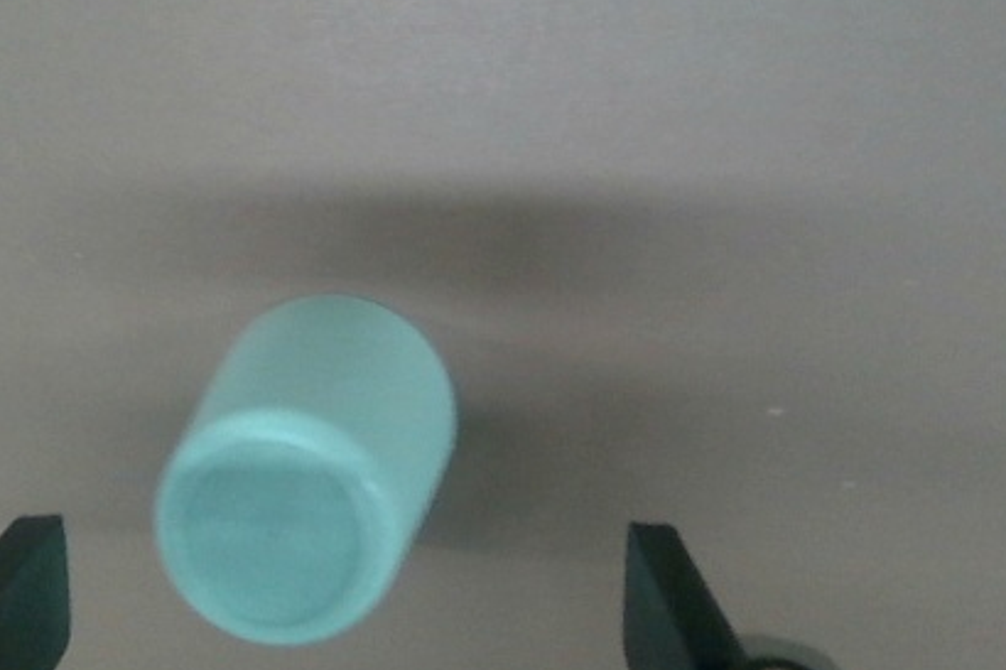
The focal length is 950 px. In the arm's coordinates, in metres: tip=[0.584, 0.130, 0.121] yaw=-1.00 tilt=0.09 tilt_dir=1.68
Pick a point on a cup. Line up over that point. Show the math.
Cup: at (305, 462)
Where the gripper would land: (389, 440)
Offset right in the image ≈ -0.017 m
Offset up in the image ≈ -0.001 m
Image right, in the arm's axes = (cos(yaw), sin(yaw)) = (cos(-1.00), sin(-1.00)) = (0.540, -0.841)
Image up, in the arm's axes = (-sin(yaw), cos(yaw)) = (0.841, 0.540)
Move = offset right × image right + offset up × image up = -0.017 × (0.540, -0.841) + (-0.001) × (0.841, 0.540) = (-0.010, 0.014) m
New position = tip + move = (0.584, 0.130) + (-0.010, 0.014) = (0.574, 0.144) m
Length of the move = √((-0.010)² + 0.014²) = 0.017 m
Lined up already (within 0.02 m)? 0.017 < 0.02, so yes
